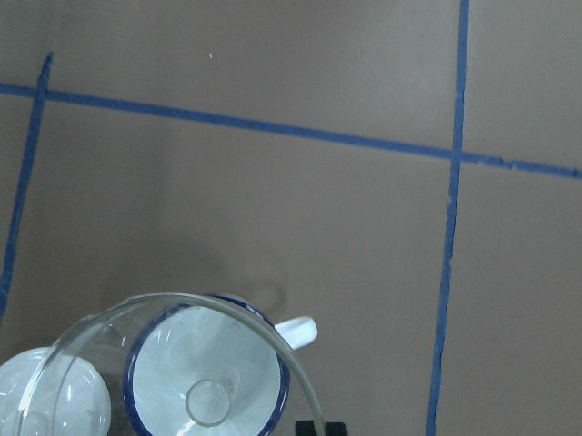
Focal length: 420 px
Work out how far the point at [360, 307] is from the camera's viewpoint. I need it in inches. Maybe 16.1 in.
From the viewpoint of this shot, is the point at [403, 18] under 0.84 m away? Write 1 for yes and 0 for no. 1
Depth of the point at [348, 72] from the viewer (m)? Maybe 0.436 m.
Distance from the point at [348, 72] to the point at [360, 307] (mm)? Somewhere around 239 mm.
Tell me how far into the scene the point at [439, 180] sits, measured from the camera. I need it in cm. 43.2 cm or so.
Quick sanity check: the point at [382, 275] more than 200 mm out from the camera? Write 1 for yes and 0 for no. 1
